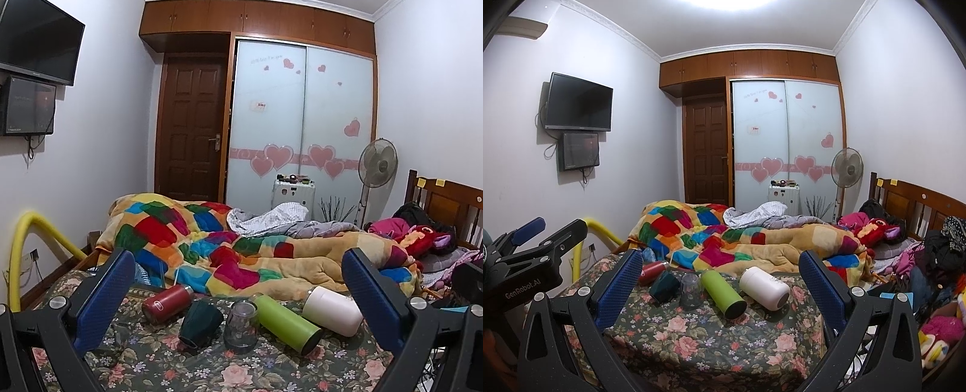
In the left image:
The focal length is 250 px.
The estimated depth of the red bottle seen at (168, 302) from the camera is 48.3 cm.
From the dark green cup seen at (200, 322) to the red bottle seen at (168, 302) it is 9.9 cm.
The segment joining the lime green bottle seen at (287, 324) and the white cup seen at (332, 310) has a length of 10.0 cm.
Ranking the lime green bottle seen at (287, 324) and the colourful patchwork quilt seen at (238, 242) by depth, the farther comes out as the colourful patchwork quilt.
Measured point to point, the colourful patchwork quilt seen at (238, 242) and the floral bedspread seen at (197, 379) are 74.1 cm apart.
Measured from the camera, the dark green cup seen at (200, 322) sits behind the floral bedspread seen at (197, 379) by 8.3 cm.
